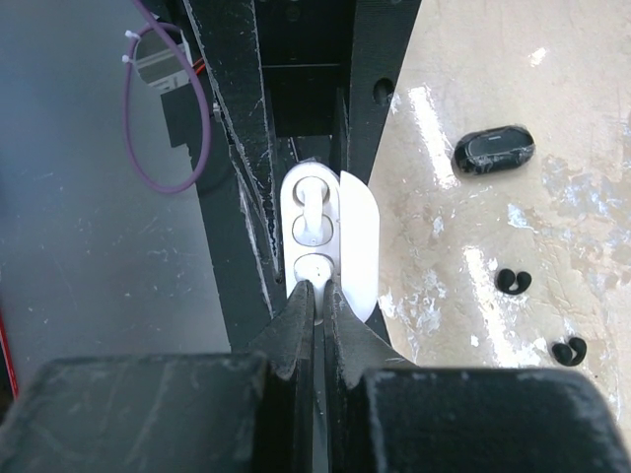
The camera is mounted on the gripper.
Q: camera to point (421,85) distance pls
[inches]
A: roughly 14.9 in
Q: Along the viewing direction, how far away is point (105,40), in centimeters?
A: roughly 45.2 cm
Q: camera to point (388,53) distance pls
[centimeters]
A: roughly 13.3 cm
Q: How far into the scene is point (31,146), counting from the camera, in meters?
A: roughly 0.455 m
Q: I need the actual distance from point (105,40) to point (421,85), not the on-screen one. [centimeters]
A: roughly 37.0 cm
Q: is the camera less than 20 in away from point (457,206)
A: yes
